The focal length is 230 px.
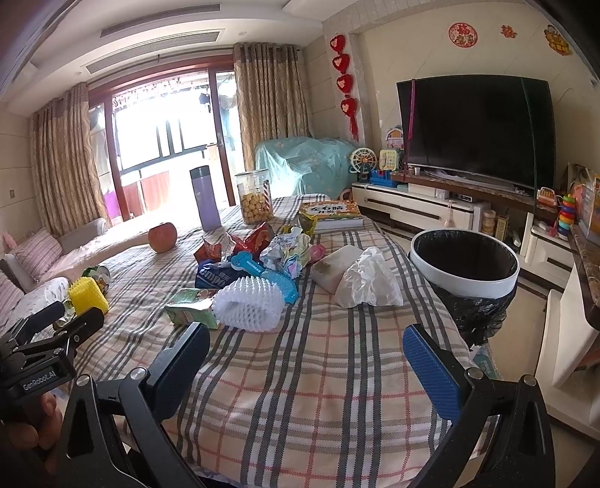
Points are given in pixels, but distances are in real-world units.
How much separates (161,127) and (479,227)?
14.409 ft

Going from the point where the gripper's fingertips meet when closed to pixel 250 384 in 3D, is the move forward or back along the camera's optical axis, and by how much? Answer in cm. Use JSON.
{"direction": "forward", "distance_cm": 6.6}

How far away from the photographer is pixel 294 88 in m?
2.385

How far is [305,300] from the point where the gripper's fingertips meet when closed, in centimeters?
17.5

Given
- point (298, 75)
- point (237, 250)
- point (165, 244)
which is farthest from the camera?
point (298, 75)

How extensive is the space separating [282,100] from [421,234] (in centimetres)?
281.1

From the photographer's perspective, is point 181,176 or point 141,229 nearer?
point 141,229

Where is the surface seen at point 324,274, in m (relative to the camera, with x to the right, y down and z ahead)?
(0.027, 0.023, 0.309)

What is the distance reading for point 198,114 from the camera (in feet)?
9.979

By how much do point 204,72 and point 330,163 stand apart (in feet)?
7.238

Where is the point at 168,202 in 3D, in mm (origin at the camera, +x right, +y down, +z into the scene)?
(-2335, -940, 3387)

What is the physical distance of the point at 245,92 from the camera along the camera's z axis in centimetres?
209.8

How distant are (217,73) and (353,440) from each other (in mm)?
3302

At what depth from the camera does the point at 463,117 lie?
1.031 m

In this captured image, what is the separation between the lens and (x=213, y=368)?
214 millimetres

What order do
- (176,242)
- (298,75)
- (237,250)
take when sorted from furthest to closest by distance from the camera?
(298,75), (176,242), (237,250)

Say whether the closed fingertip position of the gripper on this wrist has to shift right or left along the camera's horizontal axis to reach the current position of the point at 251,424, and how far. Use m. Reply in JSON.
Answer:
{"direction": "left", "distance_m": 0.047}

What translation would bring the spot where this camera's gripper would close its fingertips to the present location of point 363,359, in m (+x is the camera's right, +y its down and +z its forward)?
(0.057, 0.064, 0.079)

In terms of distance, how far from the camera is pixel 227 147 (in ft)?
8.120

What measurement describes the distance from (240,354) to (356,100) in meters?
2.385

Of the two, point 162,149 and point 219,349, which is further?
point 162,149

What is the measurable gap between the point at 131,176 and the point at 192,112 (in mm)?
1486

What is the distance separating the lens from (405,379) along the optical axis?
17.4 centimetres

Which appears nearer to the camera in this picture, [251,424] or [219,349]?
[251,424]

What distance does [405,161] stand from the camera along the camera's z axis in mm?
1582

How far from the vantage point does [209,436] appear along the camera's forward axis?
0.143m

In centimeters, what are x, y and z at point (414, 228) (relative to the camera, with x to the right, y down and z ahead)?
(82.2, -22.2, 158.1)
